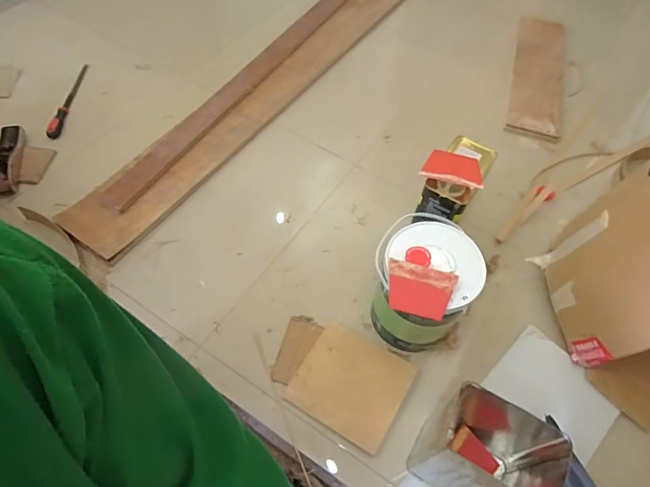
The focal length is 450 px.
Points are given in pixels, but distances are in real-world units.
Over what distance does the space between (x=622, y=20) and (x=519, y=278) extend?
1.62 meters

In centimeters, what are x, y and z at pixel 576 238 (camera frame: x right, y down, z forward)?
(51.9, -1.0, 93.1)

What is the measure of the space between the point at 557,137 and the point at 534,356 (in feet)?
2.27

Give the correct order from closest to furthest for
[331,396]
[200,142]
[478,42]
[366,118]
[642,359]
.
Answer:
[331,396] → [642,359] → [200,142] → [366,118] → [478,42]

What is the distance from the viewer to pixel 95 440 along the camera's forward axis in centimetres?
24.1

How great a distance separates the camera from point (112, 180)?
3.525 ft

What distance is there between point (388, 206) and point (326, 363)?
42.1 centimetres

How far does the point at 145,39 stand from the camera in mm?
1423

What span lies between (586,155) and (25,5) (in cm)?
178.4

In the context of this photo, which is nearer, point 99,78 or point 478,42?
point 99,78

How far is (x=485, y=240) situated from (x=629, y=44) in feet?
5.20

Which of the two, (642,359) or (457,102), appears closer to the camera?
(642,359)

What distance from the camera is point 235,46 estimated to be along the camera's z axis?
1.49 metres

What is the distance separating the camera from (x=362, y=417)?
828 mm

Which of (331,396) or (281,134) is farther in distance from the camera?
(281,134)

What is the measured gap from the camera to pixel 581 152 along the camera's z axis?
4.141 feet

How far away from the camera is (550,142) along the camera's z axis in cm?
127.0

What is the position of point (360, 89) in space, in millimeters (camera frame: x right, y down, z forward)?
(108, -470, 1375)

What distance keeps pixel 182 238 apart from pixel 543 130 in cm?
102.7

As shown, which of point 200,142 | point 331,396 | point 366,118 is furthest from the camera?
point 366,118

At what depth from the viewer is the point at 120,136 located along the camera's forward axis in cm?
118.8

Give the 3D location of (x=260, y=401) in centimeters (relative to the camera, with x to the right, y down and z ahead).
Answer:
(-12.1, 29.8, 85.0)

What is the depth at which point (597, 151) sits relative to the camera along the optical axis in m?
1.27
